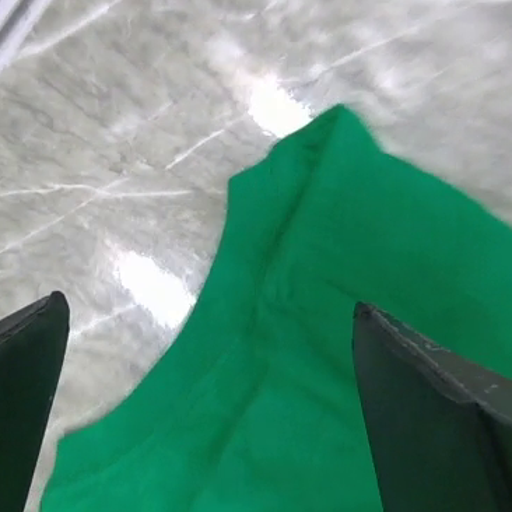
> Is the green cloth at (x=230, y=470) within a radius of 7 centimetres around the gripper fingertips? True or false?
false
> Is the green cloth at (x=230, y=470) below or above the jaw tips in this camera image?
below
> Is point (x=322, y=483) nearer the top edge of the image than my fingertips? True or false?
false
